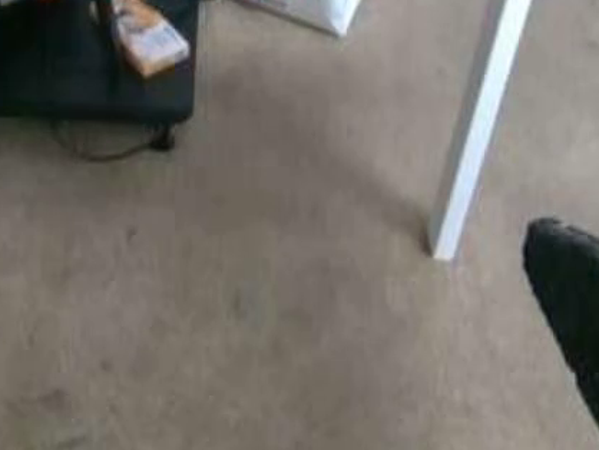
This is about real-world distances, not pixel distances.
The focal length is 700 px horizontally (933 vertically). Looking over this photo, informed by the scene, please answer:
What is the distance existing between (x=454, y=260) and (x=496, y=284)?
0.06m

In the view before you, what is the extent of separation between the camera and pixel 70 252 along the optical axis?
97.5 cm

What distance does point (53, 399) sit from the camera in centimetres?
83.4

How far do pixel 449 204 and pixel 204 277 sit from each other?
357 mm

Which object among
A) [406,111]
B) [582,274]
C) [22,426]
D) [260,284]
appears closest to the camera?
[582,274]

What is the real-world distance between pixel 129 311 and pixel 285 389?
22.6cm

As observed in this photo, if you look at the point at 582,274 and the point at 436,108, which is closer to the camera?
the point at 582,274

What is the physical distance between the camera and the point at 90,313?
0.92 metres

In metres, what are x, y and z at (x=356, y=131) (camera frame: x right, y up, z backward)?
(0.091, 0.122, -1.234)

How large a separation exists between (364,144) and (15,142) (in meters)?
0.59

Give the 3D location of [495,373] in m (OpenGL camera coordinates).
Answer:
(0.246, -0.145, -0.960)

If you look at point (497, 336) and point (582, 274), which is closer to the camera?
point (582, 274)

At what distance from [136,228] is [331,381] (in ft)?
1.10

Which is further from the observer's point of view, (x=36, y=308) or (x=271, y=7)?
(x=271, y=7)

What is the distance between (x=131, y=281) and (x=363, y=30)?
0.69 metres

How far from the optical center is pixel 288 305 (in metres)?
0.98

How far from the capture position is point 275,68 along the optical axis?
131.5cm

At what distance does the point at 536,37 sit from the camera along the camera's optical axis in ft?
4.88

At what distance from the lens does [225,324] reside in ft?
3.10

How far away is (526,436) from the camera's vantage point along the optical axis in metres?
0.91

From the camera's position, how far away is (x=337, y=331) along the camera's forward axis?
96.7 centimetres

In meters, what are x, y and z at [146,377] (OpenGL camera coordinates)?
(-0.198, -0.148, -0.874)

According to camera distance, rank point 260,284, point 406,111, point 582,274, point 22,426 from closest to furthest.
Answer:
point 582,274
point 22,426
point 260,284
point 406,111
